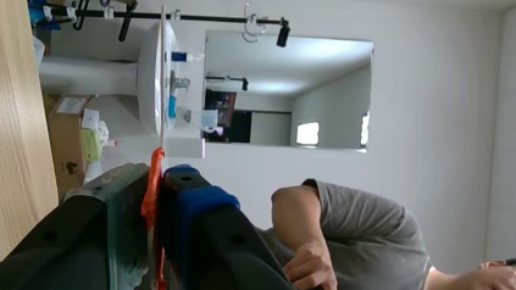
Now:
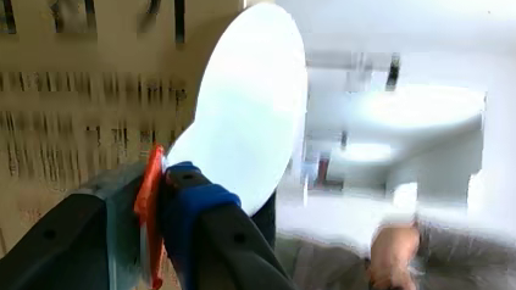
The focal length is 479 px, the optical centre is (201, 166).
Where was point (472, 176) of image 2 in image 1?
[364, 117]
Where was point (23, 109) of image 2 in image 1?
out of view
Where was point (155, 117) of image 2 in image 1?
out of view
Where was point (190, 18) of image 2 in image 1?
out of view
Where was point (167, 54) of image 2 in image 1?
out of view
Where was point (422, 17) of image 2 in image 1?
out of view
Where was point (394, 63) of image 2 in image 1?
[284, 21]
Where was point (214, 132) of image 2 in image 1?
out of view
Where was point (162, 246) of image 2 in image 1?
on the gripper
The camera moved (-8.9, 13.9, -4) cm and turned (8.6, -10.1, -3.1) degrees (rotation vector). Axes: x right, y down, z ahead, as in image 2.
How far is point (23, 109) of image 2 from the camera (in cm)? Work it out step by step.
In image 1: out of view, so can't triangulate
Depth ≈ 17.0 cm
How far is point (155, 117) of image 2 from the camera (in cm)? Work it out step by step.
In image 1: out of view, so can't triangulate
Depth ≈ 15.9 cm
